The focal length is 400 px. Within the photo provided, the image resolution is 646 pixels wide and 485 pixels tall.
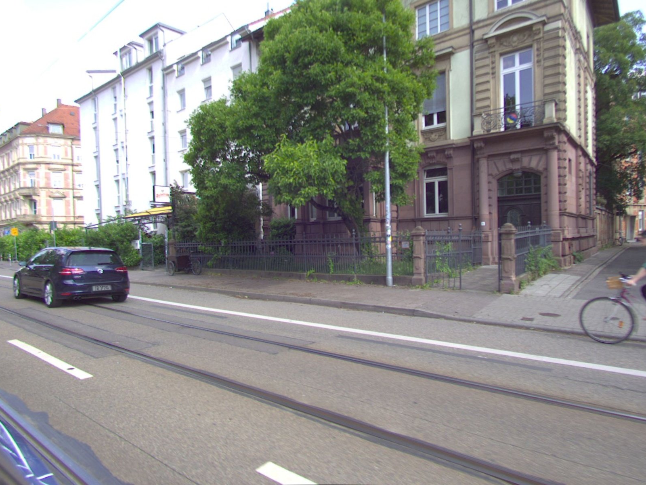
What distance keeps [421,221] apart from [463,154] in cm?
324

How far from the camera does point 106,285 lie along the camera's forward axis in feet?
29.8

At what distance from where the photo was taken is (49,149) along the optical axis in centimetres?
5454

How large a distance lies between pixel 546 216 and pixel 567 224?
0.76m

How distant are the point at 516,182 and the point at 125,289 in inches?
546

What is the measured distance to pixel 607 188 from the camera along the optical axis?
31160mm

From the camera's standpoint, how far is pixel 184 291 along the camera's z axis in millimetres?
14443

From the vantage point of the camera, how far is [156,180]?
32039 millimetres

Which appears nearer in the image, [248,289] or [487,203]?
[248,289]

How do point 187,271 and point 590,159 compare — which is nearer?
point 187,271

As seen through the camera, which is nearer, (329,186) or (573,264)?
(329,186)

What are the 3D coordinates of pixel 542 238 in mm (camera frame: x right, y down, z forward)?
(7032, -125, 12765)

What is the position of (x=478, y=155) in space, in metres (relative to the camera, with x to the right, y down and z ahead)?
(6.11, -3.31, 15.72)

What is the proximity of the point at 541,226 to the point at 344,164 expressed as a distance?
27.3 feet

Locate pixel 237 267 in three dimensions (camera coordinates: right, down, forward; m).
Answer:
(-3.76, 1.08, 17.87)

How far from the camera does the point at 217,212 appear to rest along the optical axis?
57.1ft

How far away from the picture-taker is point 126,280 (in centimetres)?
945

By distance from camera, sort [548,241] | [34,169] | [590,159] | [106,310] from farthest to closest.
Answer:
[34,169], [590,159], [548,241], [106,310]

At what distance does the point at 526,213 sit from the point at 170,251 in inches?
626

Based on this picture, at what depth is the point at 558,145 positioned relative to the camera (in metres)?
14.2

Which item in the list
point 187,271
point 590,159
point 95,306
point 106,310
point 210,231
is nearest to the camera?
point 95,306

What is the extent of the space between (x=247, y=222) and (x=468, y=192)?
9.53 metres

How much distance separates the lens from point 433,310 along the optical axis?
876 centimetres
